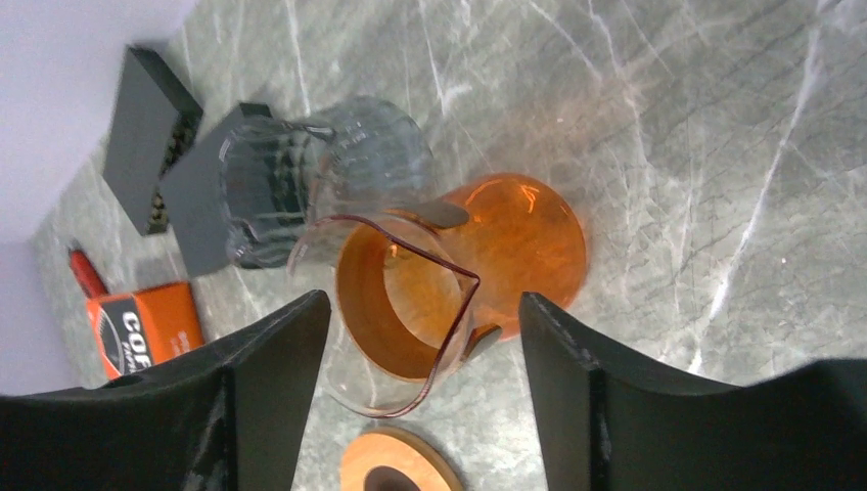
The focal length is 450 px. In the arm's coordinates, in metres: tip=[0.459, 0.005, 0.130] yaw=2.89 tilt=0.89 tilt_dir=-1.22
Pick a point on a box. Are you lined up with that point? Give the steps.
Box: at (142, 321)
Going straight down, the gripper lands at: (553, 248)
Gap right in the picture ≈ -0.386 m
Gap up in the picture ≈ -0.105 m
Picture right, in the arm's axes = (cos(yaw), sin(yaw)) = (cos(2.89), sin(2.89)) = (-0.969, 0.249)
Picture up, in the arm's axes = (-sin(yaw), cos(yaw)) = (-0.249, -0.969)
Move = gap right × picture right + gap up × picture up = -0.386 × (-0.969, 0.249) + (-0.105) × (-0.249, -0.969) = (0.400, 0.006) m
Goal = tip + move = (0.459, 0.005) + (0.400, 0.006) = (0.859, 0.011) m
Distance to move = √(0.400² + 0.006²) = 0.400 m
Lined up (within 0.02 m)? 0.400 ≥ 0.02, so no
